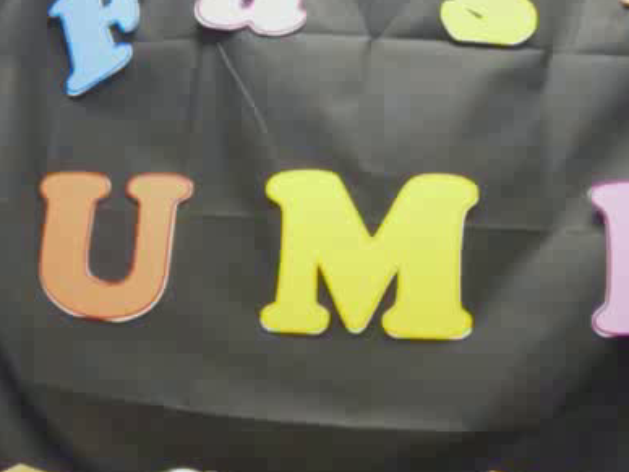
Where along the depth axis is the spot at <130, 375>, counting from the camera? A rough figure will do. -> About 89 cm.
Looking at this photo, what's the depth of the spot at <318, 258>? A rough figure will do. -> About 88 cm.
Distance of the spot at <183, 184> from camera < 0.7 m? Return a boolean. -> False
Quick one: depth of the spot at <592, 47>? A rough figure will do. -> About 86 cm.
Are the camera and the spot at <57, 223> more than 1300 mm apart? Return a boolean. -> False
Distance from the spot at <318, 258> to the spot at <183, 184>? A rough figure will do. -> About 30 cm.
